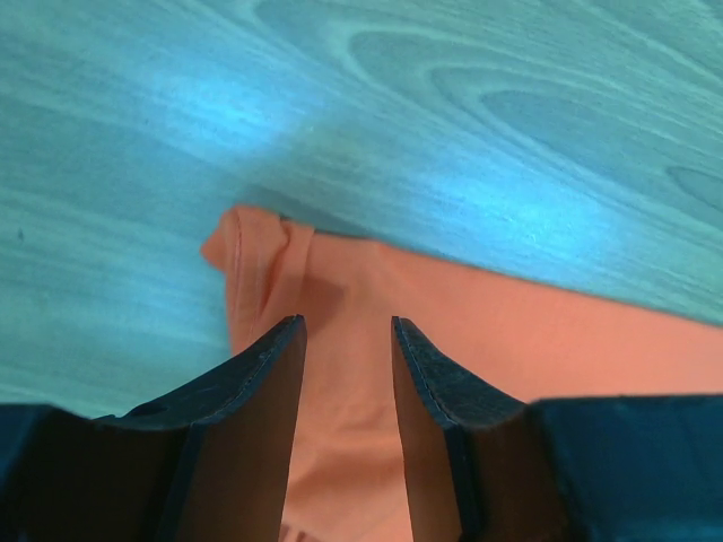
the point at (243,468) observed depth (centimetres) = 7
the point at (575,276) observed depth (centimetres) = 20
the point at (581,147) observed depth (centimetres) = 19
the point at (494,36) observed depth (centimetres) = 17
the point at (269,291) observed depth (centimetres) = 18
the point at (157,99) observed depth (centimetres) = 16
